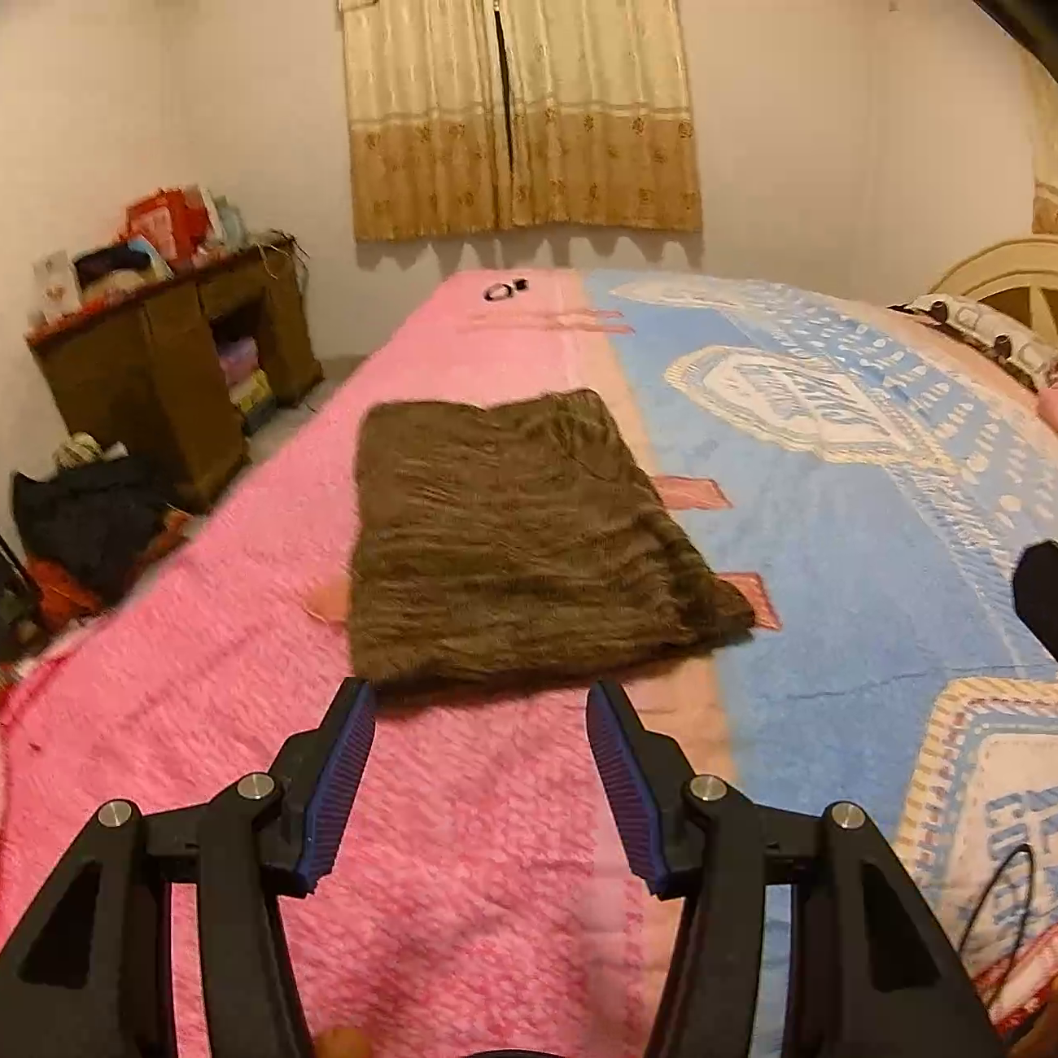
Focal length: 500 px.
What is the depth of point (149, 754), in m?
0.188
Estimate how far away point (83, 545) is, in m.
1.073
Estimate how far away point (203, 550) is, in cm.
31.3
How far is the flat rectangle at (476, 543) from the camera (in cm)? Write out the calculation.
True span: about 17.1 cm
Edges: (349, 557), (678, 523)
Span in pixels = sqrt((678 - 349)^2 + (557 - 523)^2) = 331 px
Depth = focal length * true span / span in pixels = 500 * 17.1 / 331 = 25.8 cm
